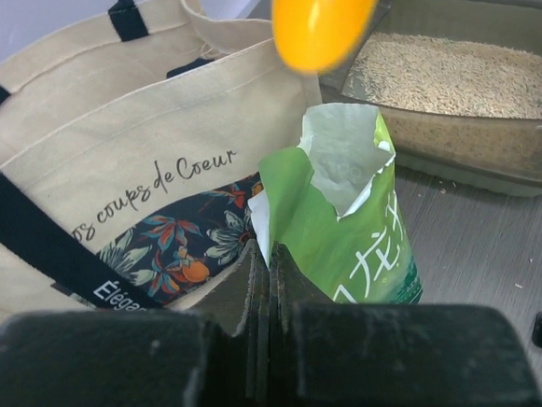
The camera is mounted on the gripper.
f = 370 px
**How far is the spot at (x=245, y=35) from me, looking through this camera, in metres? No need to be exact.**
0.27

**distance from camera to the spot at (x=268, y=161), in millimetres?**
161

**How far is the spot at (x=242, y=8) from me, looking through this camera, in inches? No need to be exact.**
28

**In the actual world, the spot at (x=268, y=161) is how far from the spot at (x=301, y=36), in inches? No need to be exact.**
4

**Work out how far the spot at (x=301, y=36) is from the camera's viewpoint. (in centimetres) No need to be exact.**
21

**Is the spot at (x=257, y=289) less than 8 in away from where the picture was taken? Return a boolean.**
True

